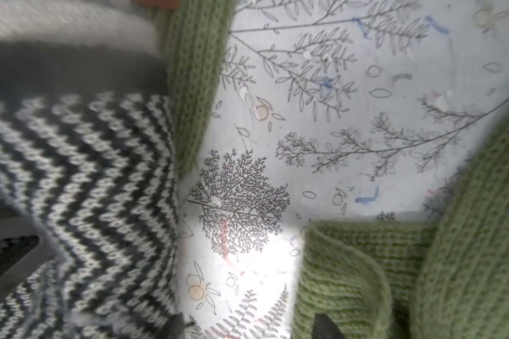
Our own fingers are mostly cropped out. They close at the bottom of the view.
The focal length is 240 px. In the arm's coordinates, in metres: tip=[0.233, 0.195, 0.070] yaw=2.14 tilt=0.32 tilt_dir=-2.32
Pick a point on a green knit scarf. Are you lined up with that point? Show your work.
Green knit scarf: at (463, 304)
Where the gripper would land: (257, 258)
Gap right in the picture ≈ 0.103 m
Gap up in the picture ≈ -0.006 m
Picture right, in the arm's axes = (cos(yaw), sin(yaw)) = (cos(2.14), sin(2.14)) = (-0.539, 0.842)
Picture up, in the arm's axes = (-sin(yaw), cos(yaw)) = (-0.842, -0.539)
Move = gap right × picture right + gap up × picture up = 0.103 × (-0.539, 0.842) + (-0.006) × (-0.842, -0.539) = (-0.050, 0.090) m
Target = tip + move = (0.233, 0.195) + (-0.050, 0.090) = (0.183, 0.285) m
Length of the move = √((-0.050)² + 0.090²) = 0.103 m
Lined up (within 0.02 m)? 0.103 ≥ 0.02, so no
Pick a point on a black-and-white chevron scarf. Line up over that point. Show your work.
Black-and-white chevron scarf: at (49, 95)
Where the gripper would land: (257, 258)
Gap right in the picture ≈ -0.061 m
Gap up in the picture ≈ 0.079 m
Picture right, in the arm's axes = (cos(yaw), sin(yaw)) = (cos(2.14), sin(2.14)) = (-0.539, 0.842)
Picture up, in the arm's axes = (-sin(yaw), cos(yaw)) = (-0.842, -0.539)
Move = gap right × picture right + gap up × picture up = -0.061 × (-0.539, 0.842) + 0.079 × (-0.842, -0.539) = (-0.034, -0.094) m
Target = tip + move = (0.233, 0.195) + (-0.034, -0.094) = (0.199, 0.101) m
Length of the move = √((-0.034)² + (-0.094)²) = 0.100 m
Lined up to begin with (within 0.02 m)? 0.100 ≥ 0.02, so no
